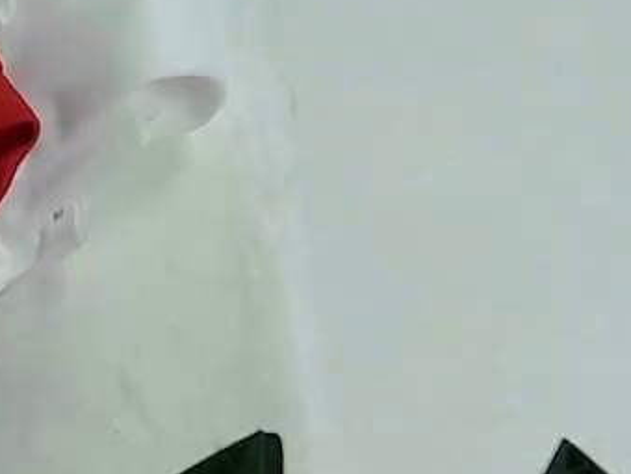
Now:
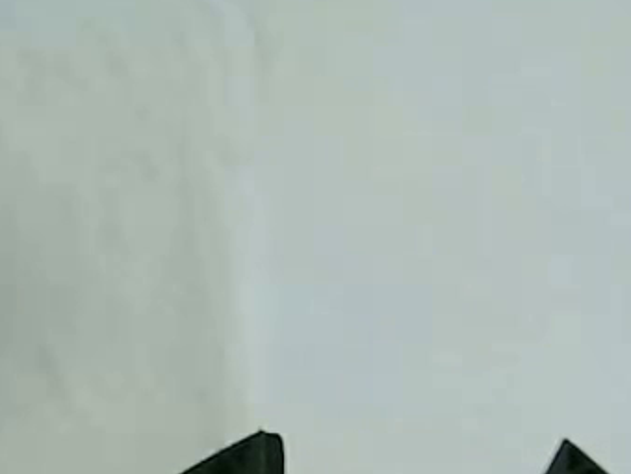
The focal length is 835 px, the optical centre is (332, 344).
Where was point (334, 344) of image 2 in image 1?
[376, 342]
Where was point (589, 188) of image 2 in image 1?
[593, 179]
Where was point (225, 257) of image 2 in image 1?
[271, 275]
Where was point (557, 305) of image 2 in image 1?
[576, 287]
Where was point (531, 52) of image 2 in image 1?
[525, 65]
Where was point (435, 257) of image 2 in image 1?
[458, 256]
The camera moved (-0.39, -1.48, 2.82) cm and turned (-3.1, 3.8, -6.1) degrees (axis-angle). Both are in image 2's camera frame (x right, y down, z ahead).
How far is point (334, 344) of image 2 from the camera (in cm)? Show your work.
In image 1: (376, 342)
Lens distortion: small
With the camera's turn undone = (376, 342) rotated by (3.1, -3.8, 6.1) degrees = (323, 299)
Disparity in y = 299 − 344 = -45 px
Pixels from centre = 299 − 344 = -45 px
Depth = (focal length × move down − pixels from centre × move ahead) / disparity = (835 × (-1.48) − (-45) × 2.82) / (-45) = (-1235.8 − (-126.9)) / (-45) = -1108.9 / (-45) = 24.6 cm
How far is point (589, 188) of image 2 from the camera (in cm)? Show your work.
In image 1: (593, 179)
Lens distortion: small
With the camera's turn undone = (593, 179) rotated by (3.1, -3.8, 6.1) degrees = (554, 161)
Disparity in x = 554 − 589 = -35 px
Pixels from centre = 554 − 332 = 222 px
Depth = (focal length × move right − pixels from centre × move ahead) / disparity = (835 × (-0.39) − 222 × 2.82) / (-35) = (-325.65 − 626.04) / (-35) = -951.69 / (-35) = 27.2 cm
